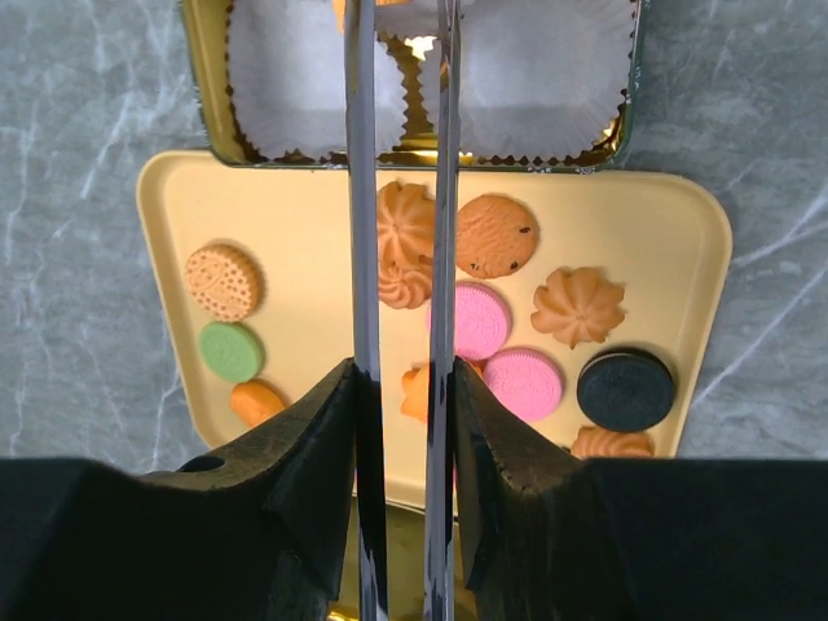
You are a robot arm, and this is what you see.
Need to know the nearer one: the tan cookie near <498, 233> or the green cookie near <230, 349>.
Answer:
the tan cookie
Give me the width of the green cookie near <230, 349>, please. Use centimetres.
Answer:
approximately 4.4 cm
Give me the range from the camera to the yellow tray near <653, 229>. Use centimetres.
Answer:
approximately 22.7 cm
